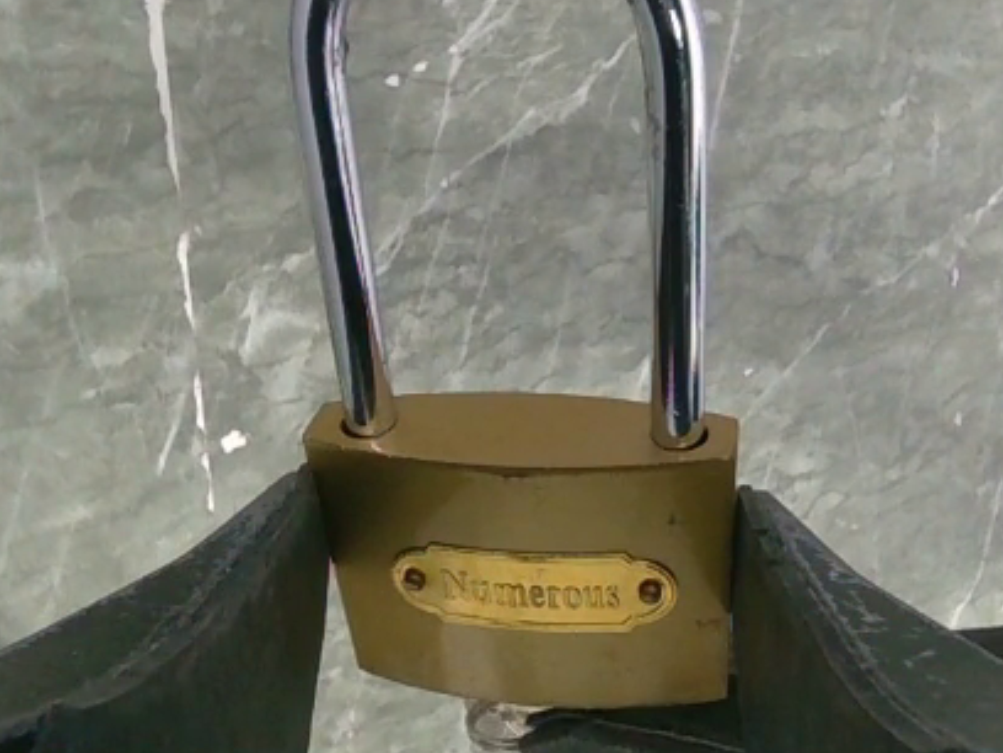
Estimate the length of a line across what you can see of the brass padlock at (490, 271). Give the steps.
True size ≈ 4.5 cm
Opposite edges: (322, 277), (700, 264)
Size in pixels = √((700 - 322)² + (277 - 264)²) = 378 px
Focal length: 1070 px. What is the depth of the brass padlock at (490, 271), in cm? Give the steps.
Depth = focal length · true size / size in pixels = 1070 · 4.5 / 378 = 12.7 cm
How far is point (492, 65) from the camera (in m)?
0.35
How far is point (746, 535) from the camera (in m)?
0.13
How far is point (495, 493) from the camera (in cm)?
13.3
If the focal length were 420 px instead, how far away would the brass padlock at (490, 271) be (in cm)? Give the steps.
Depth = focal length · true size / size in pixels = 420 · 4.5 / 378 = 5.0 cm
